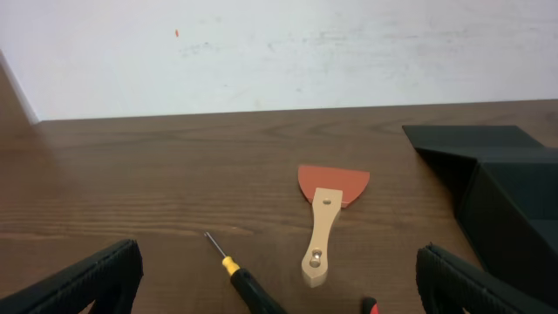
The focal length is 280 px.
(1) Check whether the distance from the camera to point <507, 277> exceeds 40 centimetres.
Solution: no
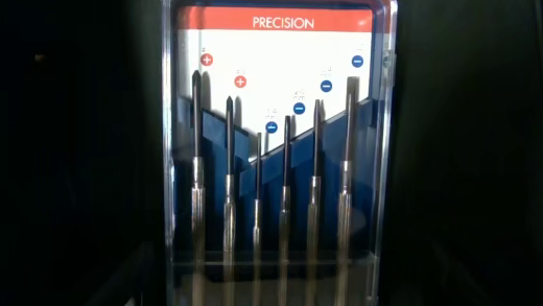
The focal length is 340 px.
(2) Check whether the distance from the camera to point <119, 132> exceeds 4.9 centimetres.
Solution: yes
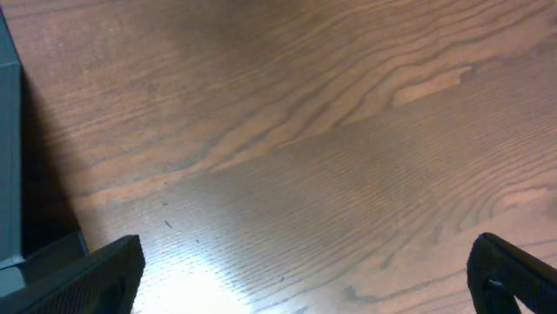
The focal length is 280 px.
(3) Check whether the distance from the camera to point <462, 17> exceeds 20 centimetres.
Solution: yes
